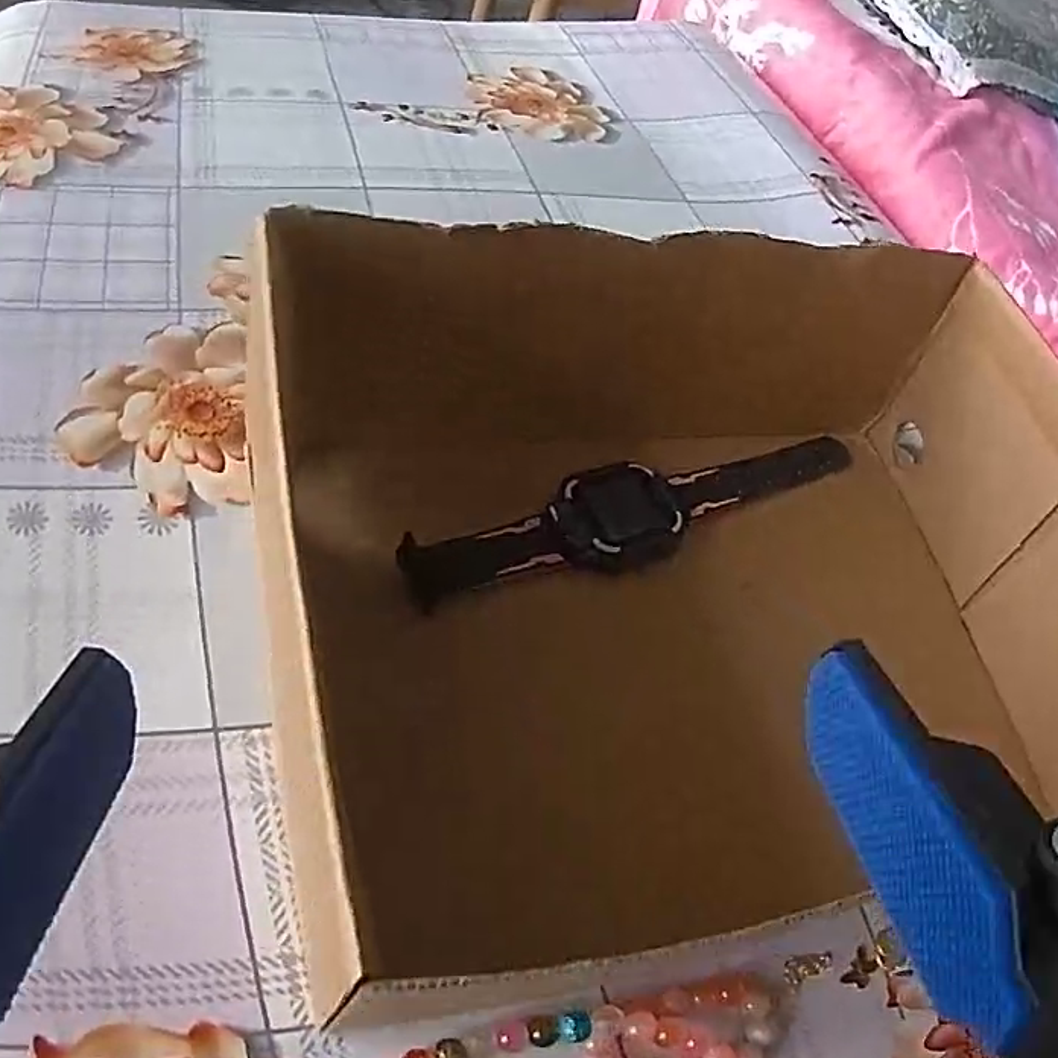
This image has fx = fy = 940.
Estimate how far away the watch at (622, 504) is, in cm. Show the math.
Actual size ≈ 4.2 cm
Edges: (612, 464), (638, 567)
Size in pixels = sqrt((638 - 612)^2 + (567 - 464)^2) = 106 px
Distance from the camera = focal length * actual size / size in pixels = 940 * 4.2 / 106 = 37.2 cm
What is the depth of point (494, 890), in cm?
25.6
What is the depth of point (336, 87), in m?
0.57
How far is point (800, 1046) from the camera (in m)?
0.23
